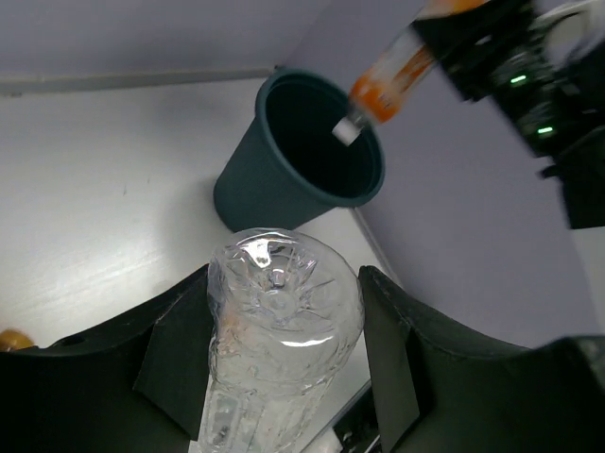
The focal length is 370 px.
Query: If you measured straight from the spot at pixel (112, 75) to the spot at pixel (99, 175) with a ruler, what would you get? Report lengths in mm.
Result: 216
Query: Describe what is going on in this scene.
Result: A gripper in the foreground holds a clear, shiny plastic object between its black fingers. Beyond it, a dark bin stands on a white surface beside grey walls, and another dark gripper with green lights holds an item with an orange part over the bin's opening.
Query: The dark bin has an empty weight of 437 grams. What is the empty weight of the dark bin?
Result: The dark bin weighs 437 grams when empty.
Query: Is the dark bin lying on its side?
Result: No, the bin is standing upright.
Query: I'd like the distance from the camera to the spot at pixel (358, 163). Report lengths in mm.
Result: 623
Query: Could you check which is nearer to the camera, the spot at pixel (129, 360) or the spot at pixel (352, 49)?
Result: spot at pixel (129, 360)
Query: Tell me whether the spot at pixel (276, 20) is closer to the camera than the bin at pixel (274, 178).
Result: No.
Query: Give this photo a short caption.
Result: Robot grippers handling items near a bin
